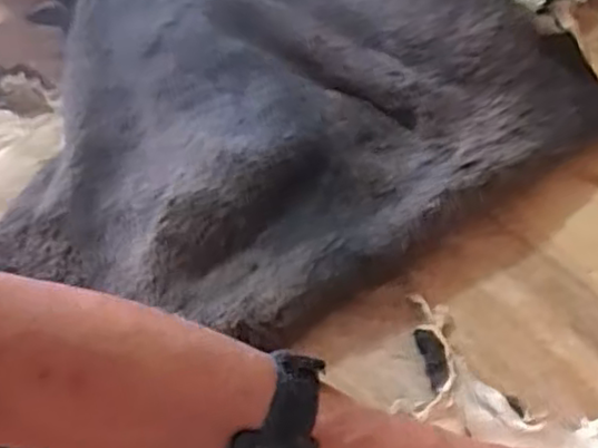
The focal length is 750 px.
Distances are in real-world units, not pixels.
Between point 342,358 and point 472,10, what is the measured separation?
0.885ft

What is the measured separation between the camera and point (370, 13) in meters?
0.561

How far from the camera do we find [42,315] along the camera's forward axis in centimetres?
29.5

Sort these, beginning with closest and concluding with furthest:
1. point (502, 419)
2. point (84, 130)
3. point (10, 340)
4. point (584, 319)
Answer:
point (10, 340), point (502, 419), point (584, 319), point (84, 130)

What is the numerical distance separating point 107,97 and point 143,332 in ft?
0.861

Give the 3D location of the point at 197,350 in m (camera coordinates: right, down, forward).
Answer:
(-0.040, 0.052, 0.317)

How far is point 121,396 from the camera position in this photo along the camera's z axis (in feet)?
0.992

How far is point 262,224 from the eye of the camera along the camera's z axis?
0.472 metres

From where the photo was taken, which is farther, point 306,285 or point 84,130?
point 84,130

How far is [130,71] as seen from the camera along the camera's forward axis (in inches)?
21.10

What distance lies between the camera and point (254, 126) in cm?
49.2

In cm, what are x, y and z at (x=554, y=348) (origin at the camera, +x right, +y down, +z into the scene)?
(16.1, 7.9, 45.4)

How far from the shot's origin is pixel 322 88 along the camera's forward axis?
1.704 ft

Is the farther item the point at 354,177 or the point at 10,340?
the point at 354,177

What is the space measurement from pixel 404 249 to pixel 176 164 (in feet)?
0.497

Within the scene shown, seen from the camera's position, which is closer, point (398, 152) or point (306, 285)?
point (306, 285)

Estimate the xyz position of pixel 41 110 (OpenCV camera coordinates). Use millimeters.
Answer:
(-181, -80, 578)

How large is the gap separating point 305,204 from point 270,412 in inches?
7.37

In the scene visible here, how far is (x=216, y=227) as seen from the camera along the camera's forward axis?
0.464m

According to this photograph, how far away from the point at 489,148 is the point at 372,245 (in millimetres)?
113

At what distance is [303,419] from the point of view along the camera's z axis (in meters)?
0.322

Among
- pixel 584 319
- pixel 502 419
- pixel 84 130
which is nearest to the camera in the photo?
pixel 502 419
